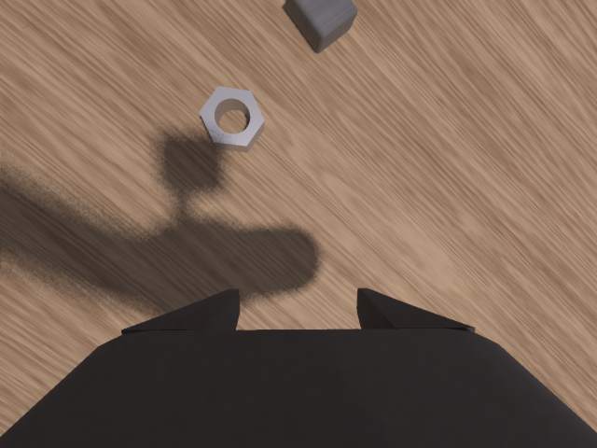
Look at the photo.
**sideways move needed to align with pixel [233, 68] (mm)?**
49 mm to the left

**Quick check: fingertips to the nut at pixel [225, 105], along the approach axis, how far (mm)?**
80 mm

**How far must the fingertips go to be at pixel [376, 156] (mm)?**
142 mm

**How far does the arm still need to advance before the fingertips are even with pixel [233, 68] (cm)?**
9.9 cm

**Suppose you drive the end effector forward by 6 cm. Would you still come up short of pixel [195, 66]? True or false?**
True

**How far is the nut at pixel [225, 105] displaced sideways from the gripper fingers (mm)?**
52 mm to the left

